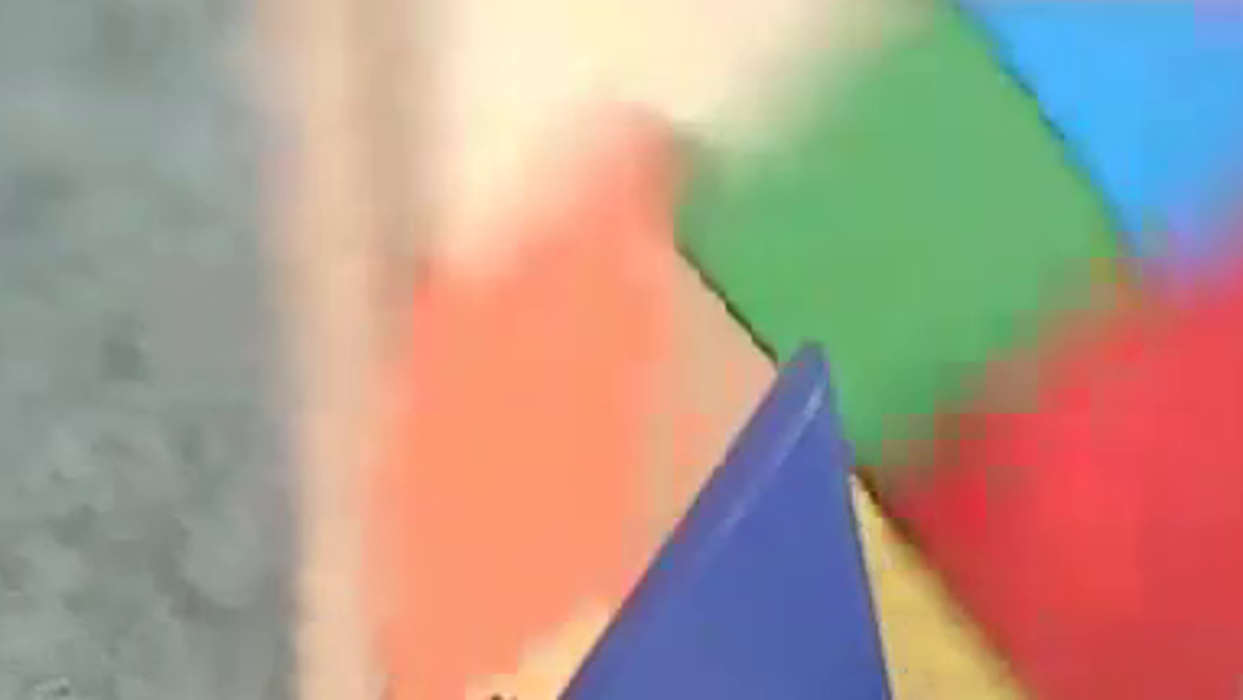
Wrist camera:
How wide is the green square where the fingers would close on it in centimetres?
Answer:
3.5 cm
